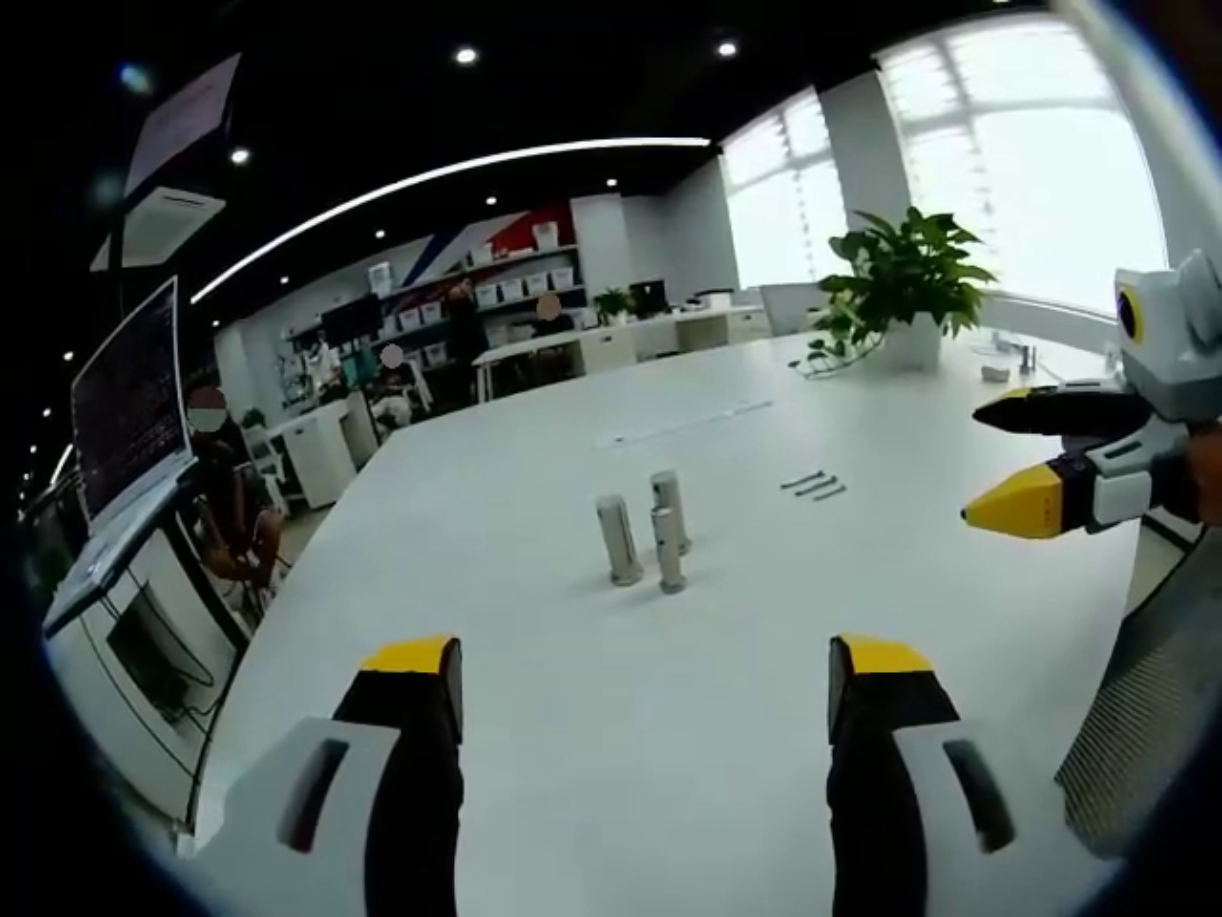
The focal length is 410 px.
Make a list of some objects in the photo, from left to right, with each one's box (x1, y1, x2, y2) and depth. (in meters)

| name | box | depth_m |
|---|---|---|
| white desk | [200, 338, 1138, 917] | 0.294 |
| white desk | [472, 308, 768, 403] | 3.616 |
| white storage bin | [533, 222, 559, 250] | 4.794 |
| white cabinet | [580, 327, 636, 374] | 2.973 |
| green potted plant | [594, 288, 636, 325] | 3.413 |
| silver metal cylinder | [596, 495, 643, 586] | 0.281 |
| black computer monitor | [630, 279, 670, 317] | 3.765 |
| silver metal cylinder | [651, 470, 691, 554] | 0.286 |
| white cabinet | [726, 309, 771, 344] | 3.262 |
| green potted plant | [811, 206, 997, 371] | 0.606 |

